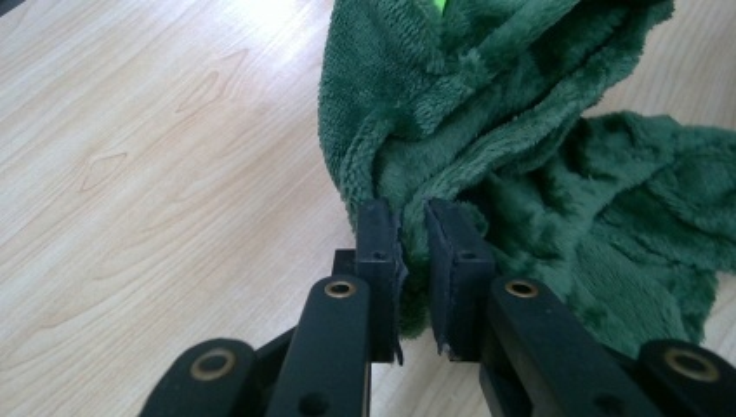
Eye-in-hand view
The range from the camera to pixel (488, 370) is 2.9 in.
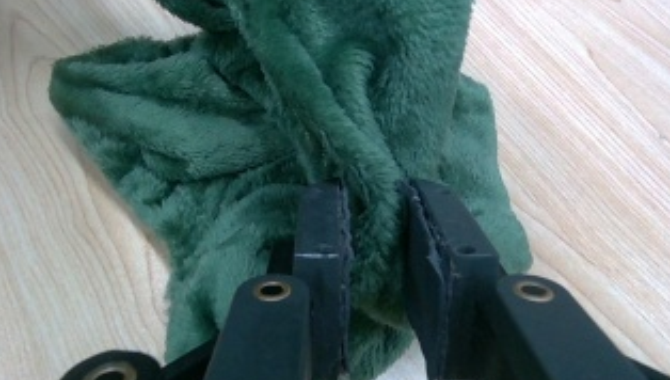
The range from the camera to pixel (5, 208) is 6.4 in.
